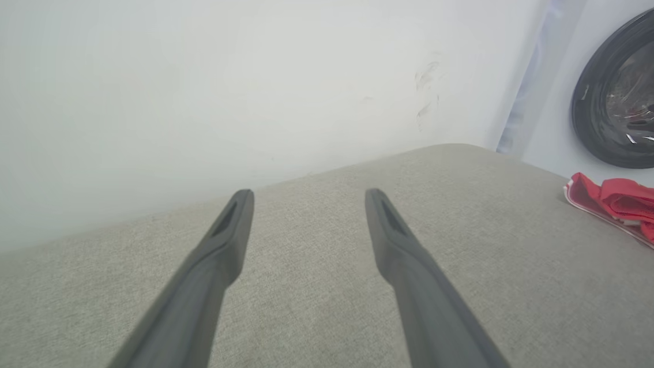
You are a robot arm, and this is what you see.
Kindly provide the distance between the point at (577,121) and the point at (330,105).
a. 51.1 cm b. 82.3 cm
b
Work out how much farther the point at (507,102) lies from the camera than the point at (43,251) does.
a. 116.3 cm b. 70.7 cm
b
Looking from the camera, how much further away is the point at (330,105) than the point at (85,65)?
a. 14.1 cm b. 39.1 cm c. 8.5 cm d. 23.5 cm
d
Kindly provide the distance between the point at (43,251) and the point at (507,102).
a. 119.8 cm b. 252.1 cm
a
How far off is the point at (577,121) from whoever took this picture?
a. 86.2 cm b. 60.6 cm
a
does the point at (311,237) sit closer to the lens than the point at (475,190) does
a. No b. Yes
b
